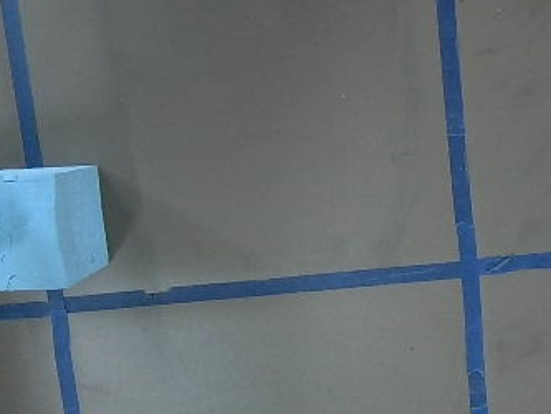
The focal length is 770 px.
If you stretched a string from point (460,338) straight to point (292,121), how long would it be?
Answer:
about 6 inches
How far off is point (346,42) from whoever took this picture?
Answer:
about 17 inches
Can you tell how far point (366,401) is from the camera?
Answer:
about 18 inches
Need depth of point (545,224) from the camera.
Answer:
about 17 inches
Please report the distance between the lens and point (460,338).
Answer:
about 17 inches
